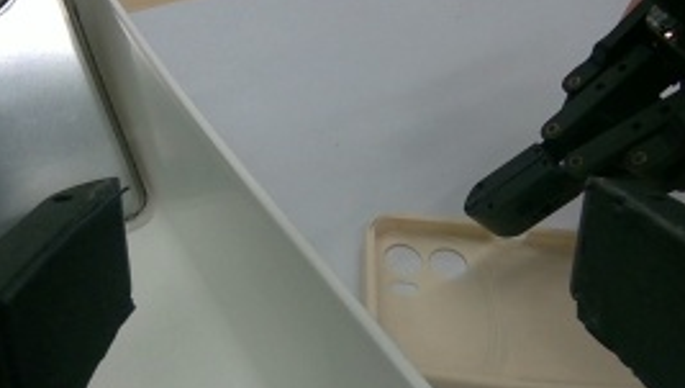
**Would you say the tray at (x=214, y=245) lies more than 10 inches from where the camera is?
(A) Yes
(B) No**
B

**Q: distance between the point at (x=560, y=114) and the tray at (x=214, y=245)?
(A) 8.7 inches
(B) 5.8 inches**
B

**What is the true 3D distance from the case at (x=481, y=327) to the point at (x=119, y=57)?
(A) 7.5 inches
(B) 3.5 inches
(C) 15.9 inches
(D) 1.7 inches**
A

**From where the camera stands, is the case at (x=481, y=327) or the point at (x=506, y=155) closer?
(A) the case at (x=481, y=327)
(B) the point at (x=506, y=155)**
A

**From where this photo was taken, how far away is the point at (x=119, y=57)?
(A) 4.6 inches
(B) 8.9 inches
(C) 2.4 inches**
B

